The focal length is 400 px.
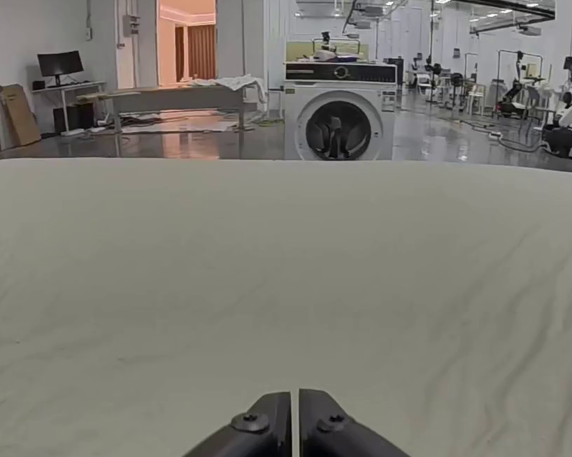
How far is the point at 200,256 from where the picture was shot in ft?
1.73

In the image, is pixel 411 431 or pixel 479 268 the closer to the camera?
pixel 411 431

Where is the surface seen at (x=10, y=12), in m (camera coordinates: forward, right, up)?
(4.228, -3.951, 3.039)

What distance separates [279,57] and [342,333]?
7.72 meters

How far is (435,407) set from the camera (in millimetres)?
280

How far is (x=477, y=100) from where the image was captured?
7050mm

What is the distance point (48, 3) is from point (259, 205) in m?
6.65

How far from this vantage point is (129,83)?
251.40 inches

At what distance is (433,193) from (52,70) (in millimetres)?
6020

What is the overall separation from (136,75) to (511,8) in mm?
7509

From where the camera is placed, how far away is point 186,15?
6.49 m

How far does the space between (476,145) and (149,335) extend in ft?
16.08

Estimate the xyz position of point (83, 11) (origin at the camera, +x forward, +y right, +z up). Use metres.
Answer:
(5.549, -3.475, 3.654)

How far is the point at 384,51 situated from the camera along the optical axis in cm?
729.0

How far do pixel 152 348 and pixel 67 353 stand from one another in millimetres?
86

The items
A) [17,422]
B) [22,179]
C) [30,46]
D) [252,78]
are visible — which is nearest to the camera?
[17,422]

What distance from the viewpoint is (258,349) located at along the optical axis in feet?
1.16

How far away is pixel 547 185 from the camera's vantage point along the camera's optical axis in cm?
84.4

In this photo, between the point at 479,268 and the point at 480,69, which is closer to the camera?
the point at 479,268

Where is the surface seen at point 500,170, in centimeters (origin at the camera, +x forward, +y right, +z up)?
(97.0, 58.1, 15.8)

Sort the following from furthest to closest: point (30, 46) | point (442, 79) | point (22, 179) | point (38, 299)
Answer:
point (442, 79) > point (30, 46) > point (22, 179) > point (38, 299)

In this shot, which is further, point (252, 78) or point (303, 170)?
point (252, 78)

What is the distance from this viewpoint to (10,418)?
253 mm
